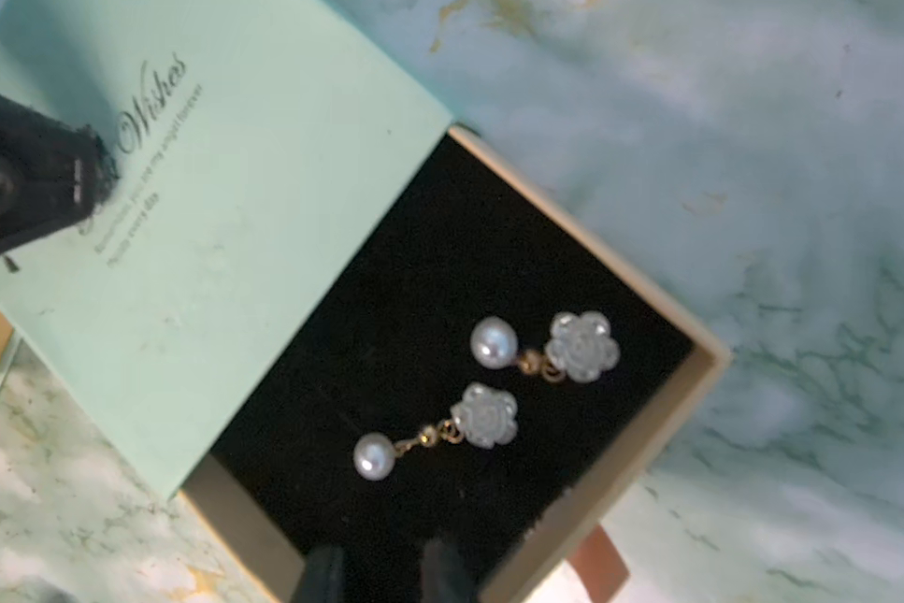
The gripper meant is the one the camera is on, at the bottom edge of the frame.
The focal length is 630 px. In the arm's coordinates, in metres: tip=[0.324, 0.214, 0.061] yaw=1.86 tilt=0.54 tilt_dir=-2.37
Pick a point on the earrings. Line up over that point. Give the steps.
Earrings: pixel (487, 417)
Spot straight below the gripper: (409, 500)
Error right in the image ≈ 0.016 m
Error up in the image ≈ 0.018 m
Image right, in the arm's axes = (cos(yaw), sin(yaw)) = (cos(1.86), sin(1.86)) = (-0.285, 0.958)
Image up, in the arm's axes = (-sin(yaw), cos(yaw)) = (-0.958, -0.285)
Move = error right * image right + error up * image up = 0.016 * (-0.285, 0.958) + 0.018 * (-0.958, -0.285) = (-0.022, 0.010) m
New position = tip + move = (0.324, 0.214) + (-0.022, 0.010) = (0.302, 0.224) m
Length of the move = sqrt((-0.022)^2 + 0.010^2) = 0.024 m
Lined up before moving (within 0.02 m)? 0.024 >= 0.02, so no
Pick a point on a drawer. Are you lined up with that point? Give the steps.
Drawer: pixel (656, 414)
Spot straight below the gripper: (409, 500)
Error right in the image ≈ 0.044 m
Error up in the image ≈ 0.021 m
Image right, in the arm's axes = (cos(yaw), sin(yaw)) = (cos(1.86), sin(1.86)) = (-0.285, 0.958)
Image up, in the arm's axes = (-sin(yaw), cos(yaw)) = (-0.958, -0.285)
Move = error right * image right + error up * image up = 0.044 * (-0.285, 0.958) + 0.021 * (-0.958, -0.285) = (-0.033, 0.036) m
New position = tip + move = (0.324, 0.214) + (-0.033, 0.036) = (0.291, 0.250) m
Length of the move = sqrt((-0.033)^2 + 0.036^2) = 0.049 m
Lined up (within 0.02 m)? 0.049 >= 0.02, so no
